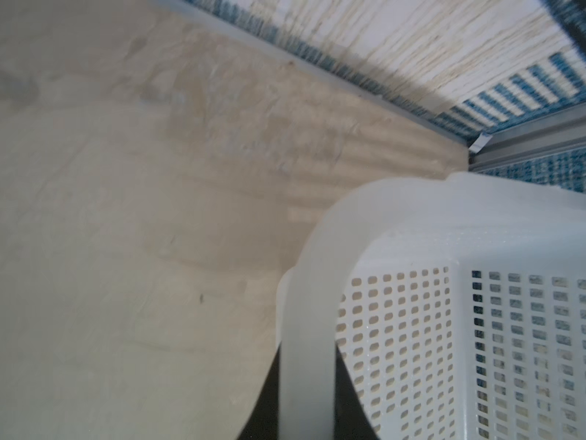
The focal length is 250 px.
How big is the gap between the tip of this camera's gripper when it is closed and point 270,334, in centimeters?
8.0

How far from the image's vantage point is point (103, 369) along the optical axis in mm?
132

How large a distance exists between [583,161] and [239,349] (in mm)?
354

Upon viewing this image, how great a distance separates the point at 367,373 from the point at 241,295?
0.342 feet

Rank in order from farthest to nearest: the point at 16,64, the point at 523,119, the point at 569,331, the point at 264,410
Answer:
the point at 523,119 → the point at 569,331 → the point at 16,64 → the point at 264,410

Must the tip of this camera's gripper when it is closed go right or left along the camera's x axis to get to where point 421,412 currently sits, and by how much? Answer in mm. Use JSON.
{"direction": "right", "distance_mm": 99}

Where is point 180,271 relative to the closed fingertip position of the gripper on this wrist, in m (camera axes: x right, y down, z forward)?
(-0.070, -0.022, 0.055)

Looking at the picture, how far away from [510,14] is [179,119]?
0.234 metres

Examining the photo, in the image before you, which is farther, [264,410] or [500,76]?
[500,76]

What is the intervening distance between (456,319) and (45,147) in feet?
0.992

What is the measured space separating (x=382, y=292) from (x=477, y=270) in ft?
0.292

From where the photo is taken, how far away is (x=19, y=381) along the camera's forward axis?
0.120m

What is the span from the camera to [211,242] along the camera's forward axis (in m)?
0.157

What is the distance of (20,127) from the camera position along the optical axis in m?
0.126

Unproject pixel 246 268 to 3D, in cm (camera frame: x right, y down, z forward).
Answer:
(-3.0, 3.0, 16.5)

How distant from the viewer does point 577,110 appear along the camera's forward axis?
0.225 metres

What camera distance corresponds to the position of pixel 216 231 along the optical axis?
159 mm

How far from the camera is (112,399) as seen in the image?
0.133 meters

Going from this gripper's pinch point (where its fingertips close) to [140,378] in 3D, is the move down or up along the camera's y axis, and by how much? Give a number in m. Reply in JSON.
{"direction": "down", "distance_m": 0.030}

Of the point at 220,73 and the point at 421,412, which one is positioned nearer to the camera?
the point at 220,73

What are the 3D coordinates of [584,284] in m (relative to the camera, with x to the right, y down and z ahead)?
(0.183, 0.038, 0.145)

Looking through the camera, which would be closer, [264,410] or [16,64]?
[264,410]

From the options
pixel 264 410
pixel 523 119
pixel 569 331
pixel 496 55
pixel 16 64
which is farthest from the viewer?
pixel 523 119

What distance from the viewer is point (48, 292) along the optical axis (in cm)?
12.6

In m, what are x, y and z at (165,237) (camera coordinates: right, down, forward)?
(-0.073, 0.009, 0.148)

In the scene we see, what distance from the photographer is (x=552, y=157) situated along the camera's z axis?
0.249 metres

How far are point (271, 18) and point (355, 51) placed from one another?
7.3cm
